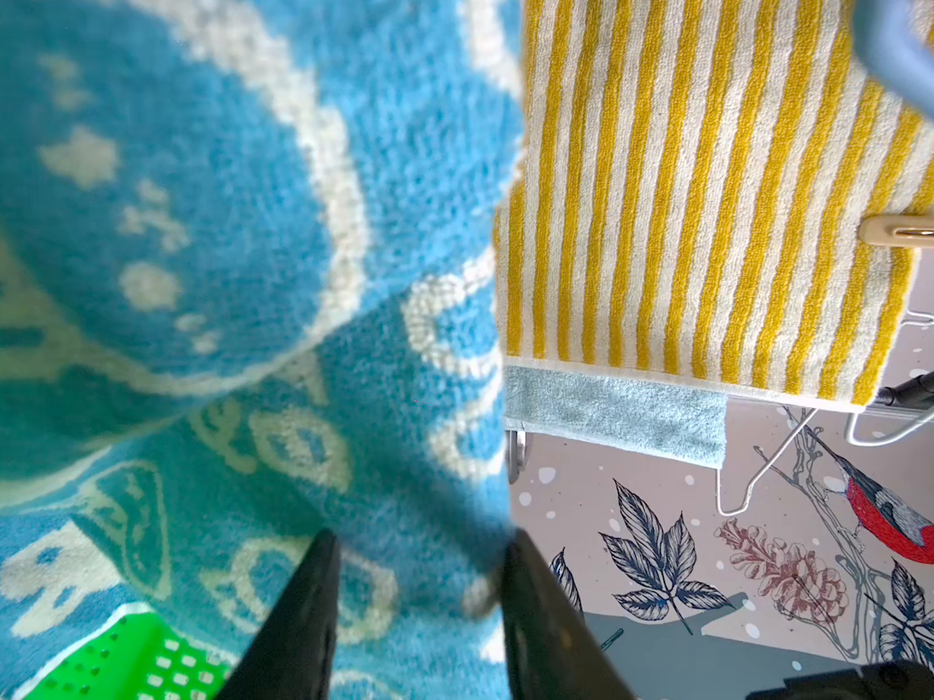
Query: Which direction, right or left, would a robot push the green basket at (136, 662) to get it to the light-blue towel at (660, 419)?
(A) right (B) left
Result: A
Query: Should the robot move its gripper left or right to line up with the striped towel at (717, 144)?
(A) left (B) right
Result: B
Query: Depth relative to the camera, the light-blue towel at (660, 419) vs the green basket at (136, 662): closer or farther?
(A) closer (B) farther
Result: B
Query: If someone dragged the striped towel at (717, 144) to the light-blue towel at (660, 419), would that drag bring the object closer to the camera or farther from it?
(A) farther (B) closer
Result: A
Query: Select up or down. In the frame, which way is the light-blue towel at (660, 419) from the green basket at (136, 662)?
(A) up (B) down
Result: A
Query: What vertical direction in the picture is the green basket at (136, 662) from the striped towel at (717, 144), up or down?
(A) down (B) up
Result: A
